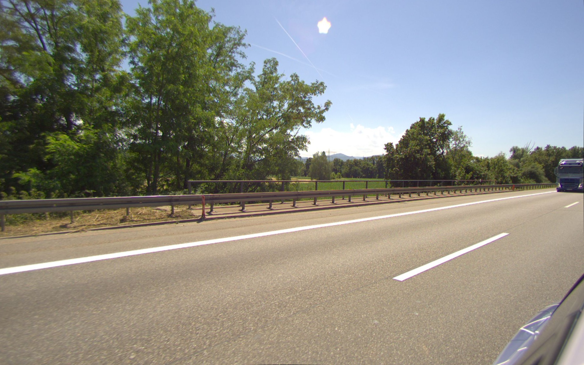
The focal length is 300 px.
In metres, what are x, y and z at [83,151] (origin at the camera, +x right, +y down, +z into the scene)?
(-7.39, -0.98, 10.91)

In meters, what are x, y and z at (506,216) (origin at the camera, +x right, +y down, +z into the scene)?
(8.38, 1.38, 11.56)

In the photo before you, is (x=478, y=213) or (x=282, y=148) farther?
(x=282, y=148)

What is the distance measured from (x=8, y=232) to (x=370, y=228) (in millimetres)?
9047

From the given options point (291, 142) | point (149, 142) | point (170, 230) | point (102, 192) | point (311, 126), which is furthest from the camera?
point (311, 126)

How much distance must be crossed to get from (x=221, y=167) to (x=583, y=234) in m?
16.1

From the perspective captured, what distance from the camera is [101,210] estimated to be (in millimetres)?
9798

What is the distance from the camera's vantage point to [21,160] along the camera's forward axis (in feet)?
37.6

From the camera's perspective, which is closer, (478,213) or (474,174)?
(478,213)

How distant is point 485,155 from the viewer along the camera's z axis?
57523 millimetres

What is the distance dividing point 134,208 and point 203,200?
6.93ft

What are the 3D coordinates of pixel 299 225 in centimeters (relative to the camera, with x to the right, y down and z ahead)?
(34, 131, 886)

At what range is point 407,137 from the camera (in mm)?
39398

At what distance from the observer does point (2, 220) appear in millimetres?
7111

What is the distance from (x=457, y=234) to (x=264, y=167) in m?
15.3

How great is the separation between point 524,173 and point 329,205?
182ft

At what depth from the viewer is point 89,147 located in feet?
37.1

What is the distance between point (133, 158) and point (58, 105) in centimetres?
398

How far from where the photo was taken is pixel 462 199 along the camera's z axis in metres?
19.5

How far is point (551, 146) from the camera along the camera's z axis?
7953 cm

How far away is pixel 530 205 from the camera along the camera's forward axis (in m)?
16.1

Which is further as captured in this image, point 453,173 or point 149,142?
point 453,173

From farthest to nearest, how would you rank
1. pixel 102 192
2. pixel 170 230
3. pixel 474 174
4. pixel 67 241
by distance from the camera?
pixel 474 174, pixel 102 192, pixel 170 230, pixel 67 241
